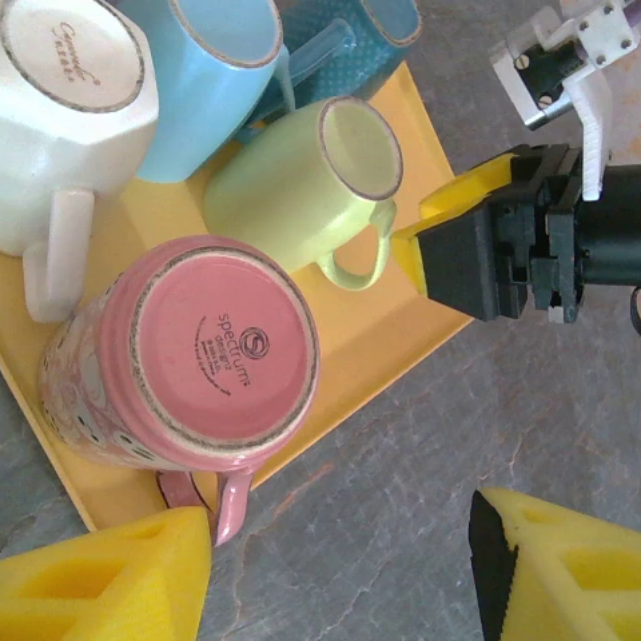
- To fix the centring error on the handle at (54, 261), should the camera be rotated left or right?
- left
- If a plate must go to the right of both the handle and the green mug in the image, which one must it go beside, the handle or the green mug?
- the green mug
